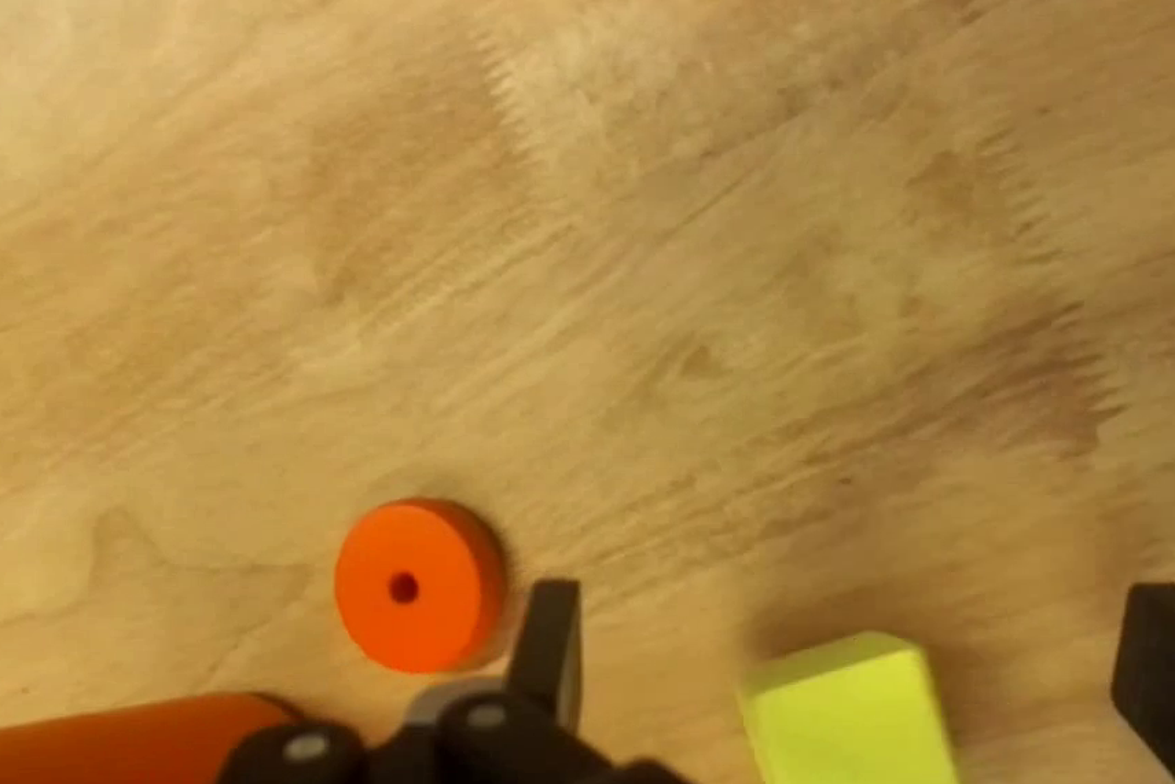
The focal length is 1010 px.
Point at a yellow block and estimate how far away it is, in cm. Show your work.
Pixel: (860, 758)
Edges: (763, 777), (946, 727)
Span in pixels = √((946 − 763)² + (777 − 727)²) = 190 px
True span ≈ 3.0 cm
Depth = focal length × true span / span in pixels = 1010 × 3.0 / 190 = 15.9 cm
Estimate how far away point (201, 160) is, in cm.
23.3
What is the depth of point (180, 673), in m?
0.246
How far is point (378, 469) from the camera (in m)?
0.223
